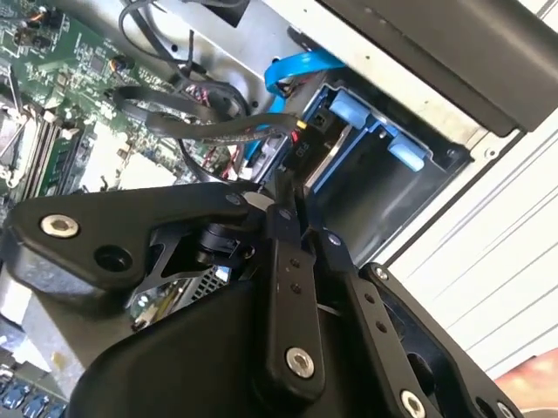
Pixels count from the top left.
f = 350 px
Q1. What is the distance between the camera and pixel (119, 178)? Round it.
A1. 34 centimetres.

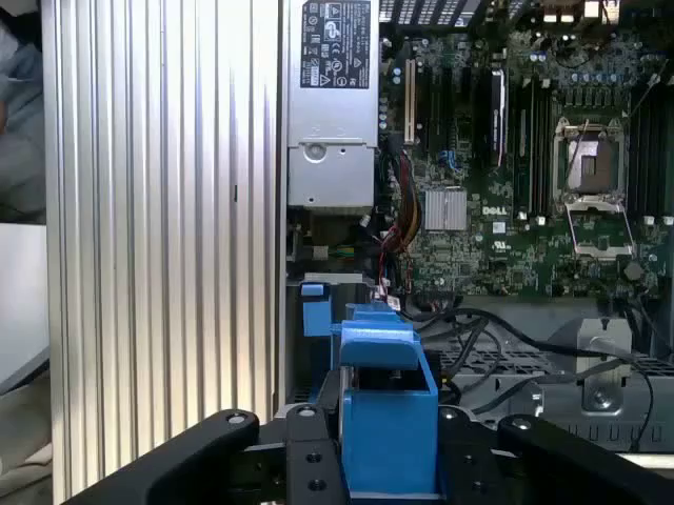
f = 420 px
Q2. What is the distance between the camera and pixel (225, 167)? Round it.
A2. 47 centimetres.

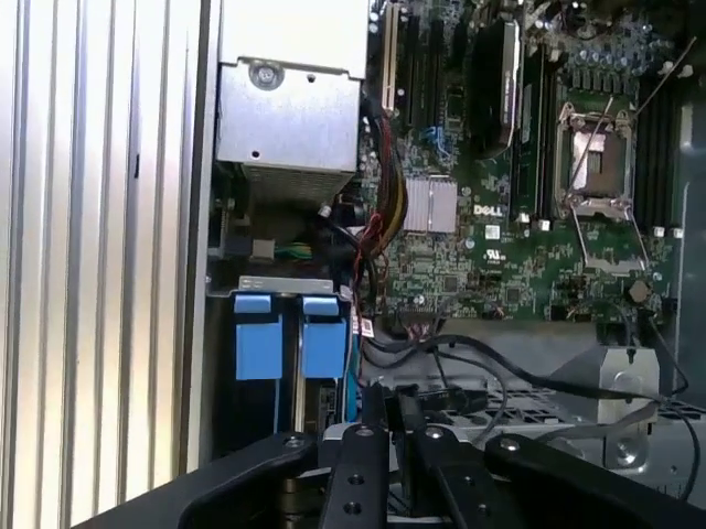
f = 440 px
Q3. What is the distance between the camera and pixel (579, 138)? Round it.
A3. 38 centimetres.

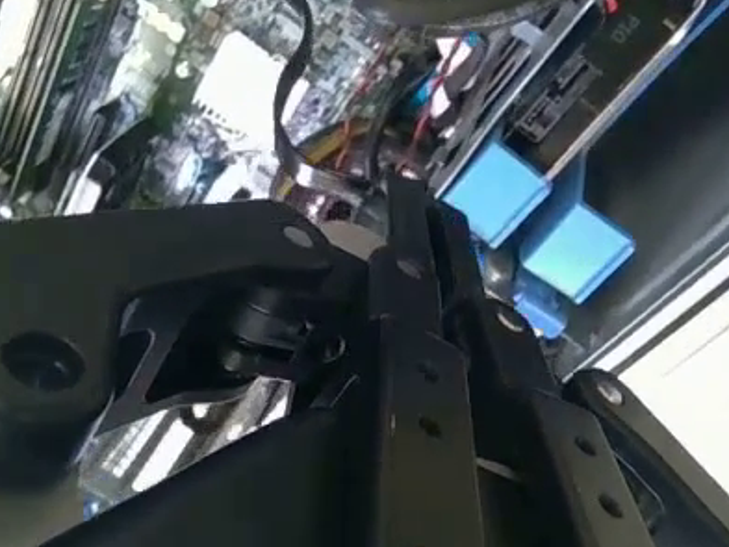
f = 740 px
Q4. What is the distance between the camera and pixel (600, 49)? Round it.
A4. 18 centimetres.

